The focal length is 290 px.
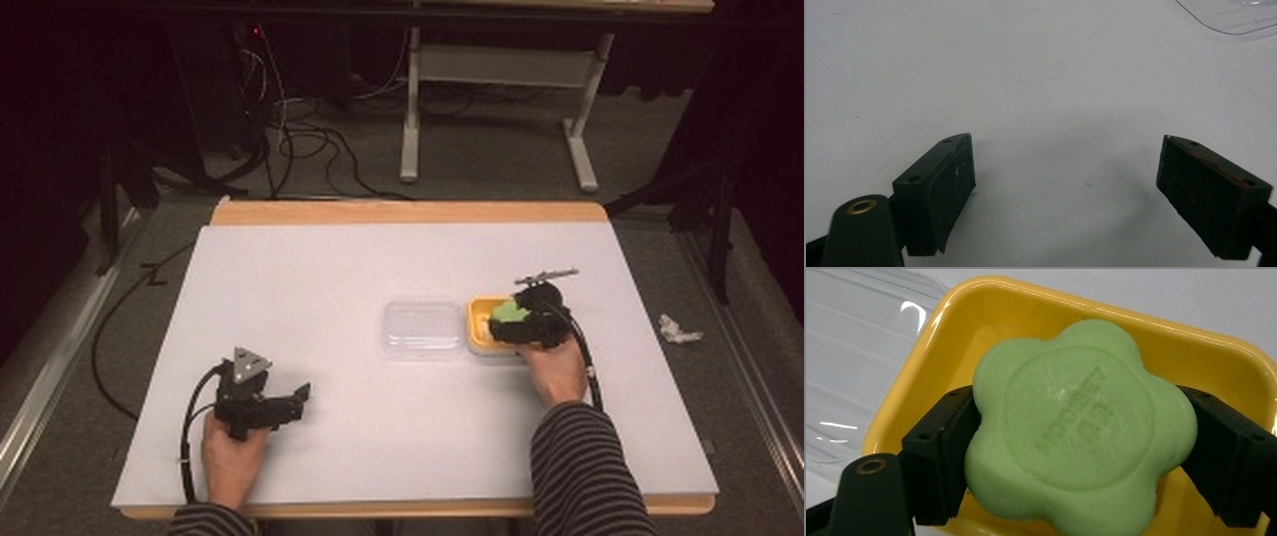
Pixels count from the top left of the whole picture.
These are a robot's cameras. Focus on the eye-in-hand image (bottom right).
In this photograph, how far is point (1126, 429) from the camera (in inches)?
2.63

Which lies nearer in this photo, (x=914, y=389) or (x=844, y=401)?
(x=914, y=389)

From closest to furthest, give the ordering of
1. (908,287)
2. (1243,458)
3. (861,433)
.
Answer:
1. (1243,458)
2. (861,433)
3. (908,287)

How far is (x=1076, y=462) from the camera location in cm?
6.7

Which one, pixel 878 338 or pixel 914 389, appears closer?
pixel 914 389

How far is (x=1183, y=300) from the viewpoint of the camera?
0.146 m

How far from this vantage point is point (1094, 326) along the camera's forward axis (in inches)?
3.07

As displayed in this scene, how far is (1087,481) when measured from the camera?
0.216 ft

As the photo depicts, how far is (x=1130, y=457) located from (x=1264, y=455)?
3.1cm

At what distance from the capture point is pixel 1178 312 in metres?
0.144

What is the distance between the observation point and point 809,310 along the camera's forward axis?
16.3cm

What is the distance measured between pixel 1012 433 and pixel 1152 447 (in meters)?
0.033

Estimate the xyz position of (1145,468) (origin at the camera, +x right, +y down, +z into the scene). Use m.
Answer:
(0.024, 0.015, 0.066)

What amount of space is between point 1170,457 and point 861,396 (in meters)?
0.141

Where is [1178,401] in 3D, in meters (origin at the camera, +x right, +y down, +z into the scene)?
(0.035, 0.000, 0.073)

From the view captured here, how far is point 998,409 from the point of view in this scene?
7.3 centimetres

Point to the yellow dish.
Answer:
(967,314)

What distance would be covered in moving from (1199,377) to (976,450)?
0.091 m
